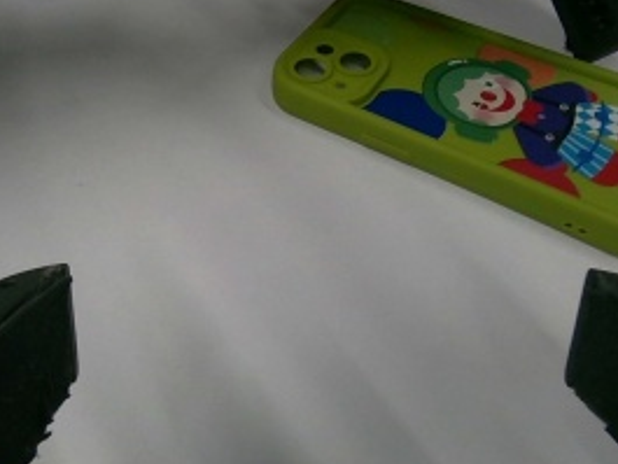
the point at (78, 199) range from camera ... 17.6 cm
camera depth of the point at (474, 108) ... 19.3 cm
the point at (353, 395) → the point at (579, 113) length ... 13.4 cm
the point at (579, 113) distance from viewpoint ... 19.4 cm
lens-to-point at (353, 395) distance ... 14.2 cm
depth gap the point at (8, 12) vs the point at (108, 332) ... 8.6 cm
distance from the point at (8, 12) to the point at (474, 108) ... 21.9 cm
estimated depth of the point at (614, 411) ... 8.5 cm
